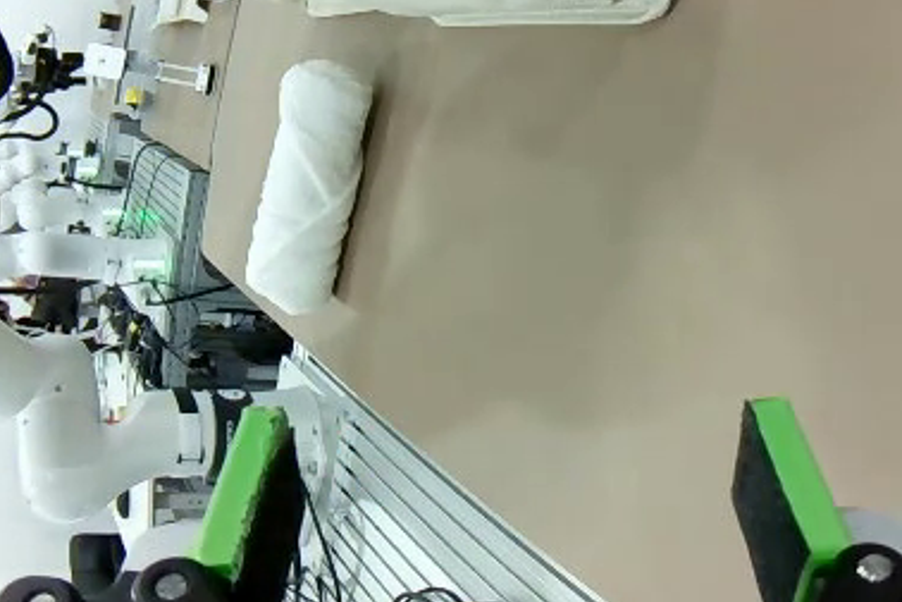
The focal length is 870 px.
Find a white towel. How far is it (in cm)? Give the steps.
Pixel: (313, 177)
Edge pixels: (285, 310), (334, 64)
Size in the image = √((334 - 285)² + (310 - 64)²) = 251 px
Actual size ≈ 21.8 cm
Distance = focal length × actual size / size in the image = 870 × 21.8 / 251 = 75.6 cm
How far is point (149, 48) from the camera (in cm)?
281.2
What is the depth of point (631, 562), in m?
0.42
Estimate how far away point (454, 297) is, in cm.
59.8
